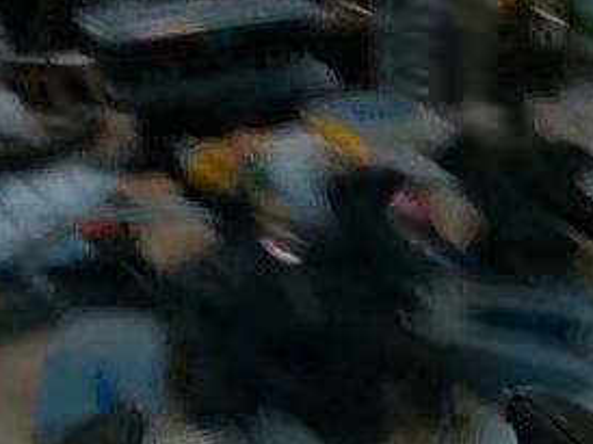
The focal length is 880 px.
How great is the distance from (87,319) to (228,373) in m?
0.091

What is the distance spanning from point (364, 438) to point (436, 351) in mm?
40

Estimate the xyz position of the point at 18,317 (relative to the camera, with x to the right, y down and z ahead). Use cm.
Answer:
(-13.1, 4.5, 40.6)

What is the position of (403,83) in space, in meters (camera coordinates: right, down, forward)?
(0.074, -0.097, 0.639)

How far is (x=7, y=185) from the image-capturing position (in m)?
0.485

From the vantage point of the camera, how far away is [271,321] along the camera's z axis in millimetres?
313

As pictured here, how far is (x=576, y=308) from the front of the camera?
344mm

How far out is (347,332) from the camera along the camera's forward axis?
12.13 inches

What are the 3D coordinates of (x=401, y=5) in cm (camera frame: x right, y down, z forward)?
(7.0, -14.5, 61.5)

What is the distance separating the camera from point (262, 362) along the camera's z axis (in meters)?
0.314

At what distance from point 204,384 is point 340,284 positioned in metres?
0.063

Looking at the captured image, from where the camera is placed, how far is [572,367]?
1.006 ft

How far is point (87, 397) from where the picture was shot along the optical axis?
1.099 feet

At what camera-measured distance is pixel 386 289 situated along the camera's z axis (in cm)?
32.9

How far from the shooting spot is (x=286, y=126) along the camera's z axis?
0.623 metres

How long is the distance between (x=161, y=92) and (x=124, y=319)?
0.829 ft
